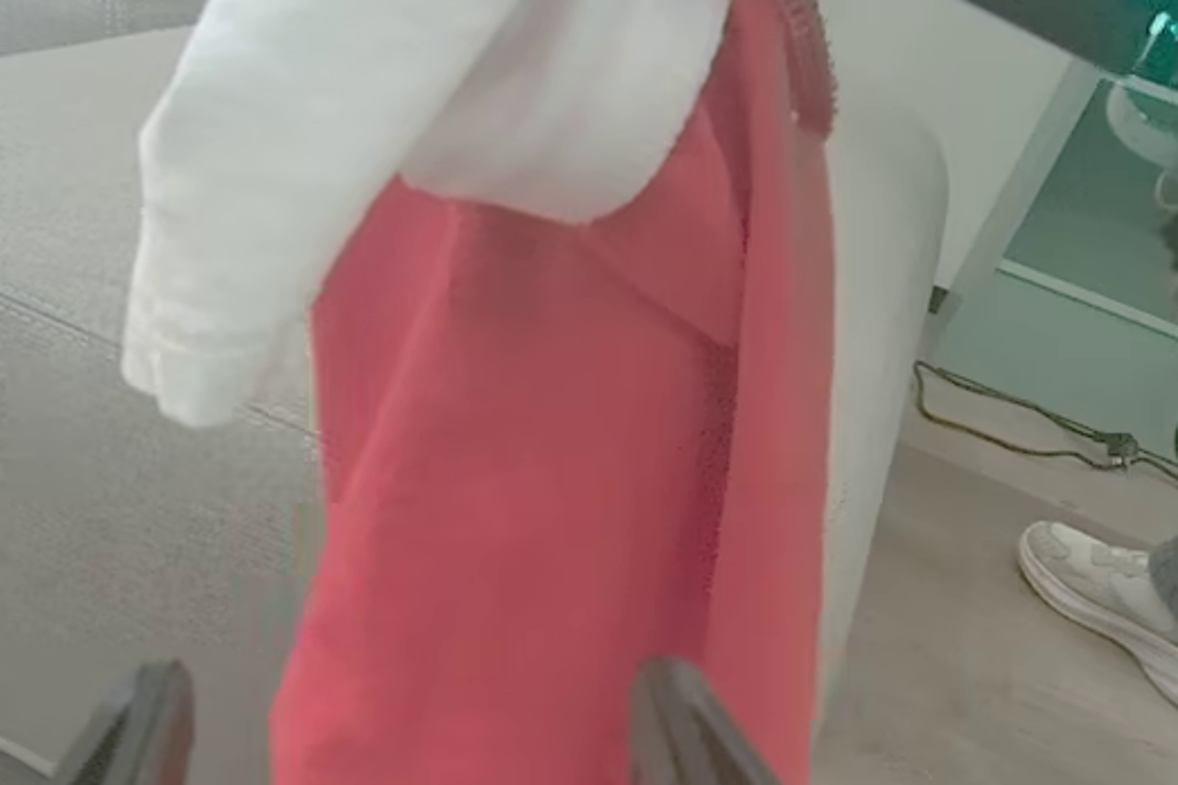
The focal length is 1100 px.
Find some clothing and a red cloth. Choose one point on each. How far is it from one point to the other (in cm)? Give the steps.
Clothing: at (463, 14), depth ≈ 15.5 cm
Red cloth: at (574, 371), depth ≈ 20.4 cm
Offset across the image ≈ 4.7 cm
Depth offset = 20.4 − 15.5 = 4.9 cm
Total distance = √(offset across the image² + depth offset²) = √(4.7² + 4.9²) = 6.8 cm
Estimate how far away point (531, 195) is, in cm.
18.5
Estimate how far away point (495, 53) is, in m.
0.167
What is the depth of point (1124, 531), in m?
1.305
